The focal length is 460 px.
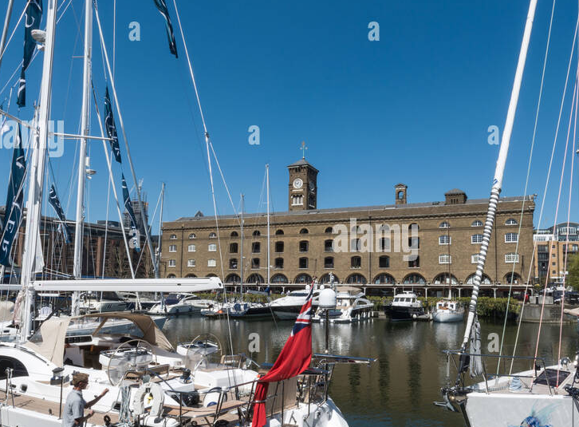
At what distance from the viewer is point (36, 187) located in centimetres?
1416

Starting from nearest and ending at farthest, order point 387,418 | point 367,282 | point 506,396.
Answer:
point 506,396 < point 387,418 < point 367,282

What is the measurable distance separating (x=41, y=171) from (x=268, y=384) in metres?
9.98

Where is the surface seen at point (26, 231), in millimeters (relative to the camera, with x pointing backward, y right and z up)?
(-14468, -7084, -643)

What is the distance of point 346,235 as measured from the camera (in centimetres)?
6240

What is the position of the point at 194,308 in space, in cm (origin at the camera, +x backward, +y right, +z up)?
(-5437, -1029, -1109)

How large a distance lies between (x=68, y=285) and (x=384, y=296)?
2019 inches

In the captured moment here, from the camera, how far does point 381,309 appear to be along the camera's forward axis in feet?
163

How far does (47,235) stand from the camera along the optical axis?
74.8 m

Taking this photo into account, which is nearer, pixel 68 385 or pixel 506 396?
pixel 506 396

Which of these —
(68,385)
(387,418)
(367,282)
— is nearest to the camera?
(68,385)

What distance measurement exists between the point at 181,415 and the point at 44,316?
1662 cm

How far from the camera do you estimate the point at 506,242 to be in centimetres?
5278

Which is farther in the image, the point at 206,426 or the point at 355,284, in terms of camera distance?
the point at 355,284

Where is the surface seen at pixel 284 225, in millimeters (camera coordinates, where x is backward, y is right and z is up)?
(-67304, -227, -2023)

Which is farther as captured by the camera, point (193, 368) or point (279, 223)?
point (279, 223)

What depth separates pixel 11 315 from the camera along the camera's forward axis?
21673 mm

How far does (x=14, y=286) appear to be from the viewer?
1263 cm

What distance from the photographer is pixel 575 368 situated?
867cm

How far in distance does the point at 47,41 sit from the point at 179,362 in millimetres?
9769

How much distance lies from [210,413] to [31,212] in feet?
29.4

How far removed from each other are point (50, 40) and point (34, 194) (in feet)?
14.1

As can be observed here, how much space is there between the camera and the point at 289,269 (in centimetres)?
6600
